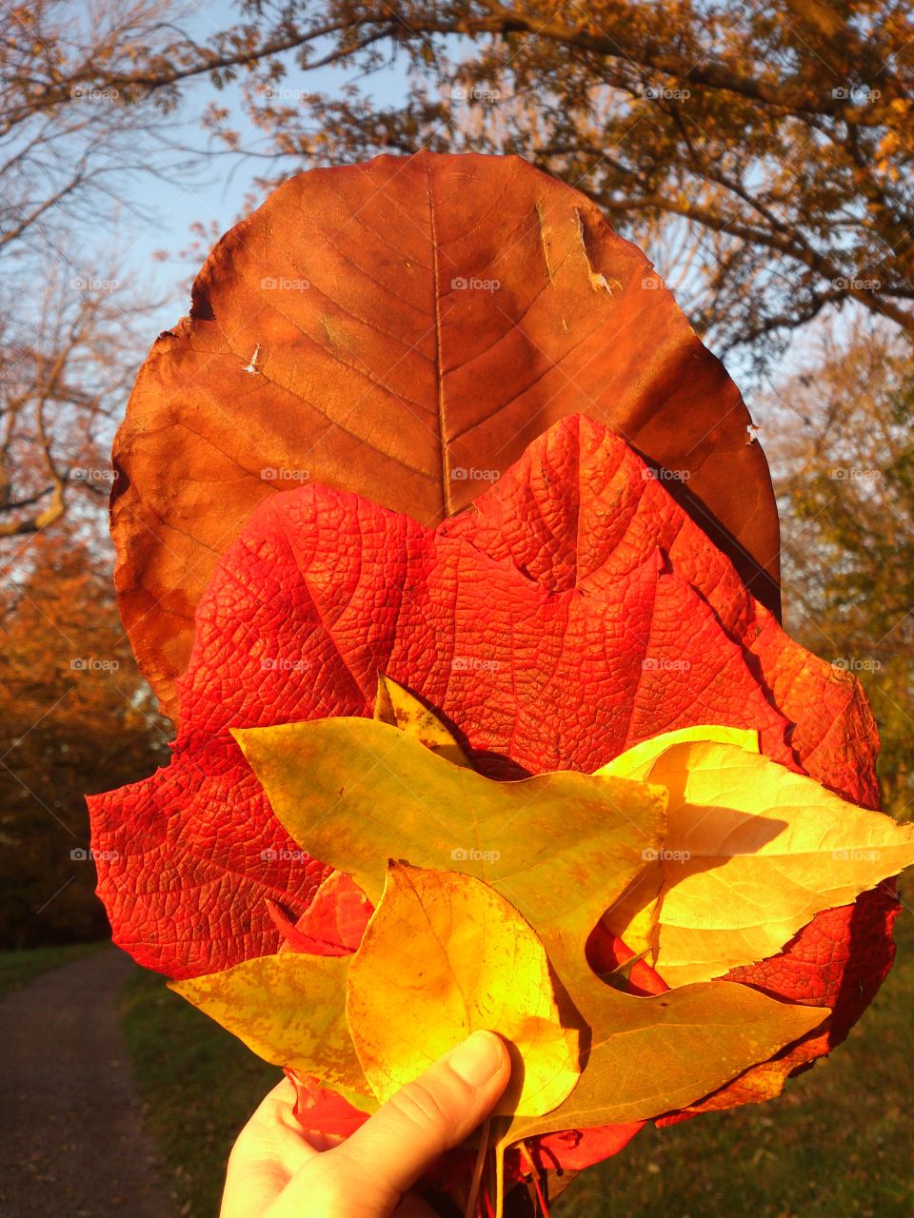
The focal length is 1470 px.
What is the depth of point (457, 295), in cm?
40.7
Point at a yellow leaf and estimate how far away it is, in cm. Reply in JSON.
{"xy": [539, 879], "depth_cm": 35.1}
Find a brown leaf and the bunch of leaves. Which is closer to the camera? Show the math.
Brown leaf: at (409, 372), depth ≈ 40.3 cm
Bunch of leaves: at (513, 691), depth ≈ 36.4 cm
Compare the depths: 36.4 < 40.3
Answer: bunch of leaves
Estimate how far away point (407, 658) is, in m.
0.363
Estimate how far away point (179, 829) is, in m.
0.375
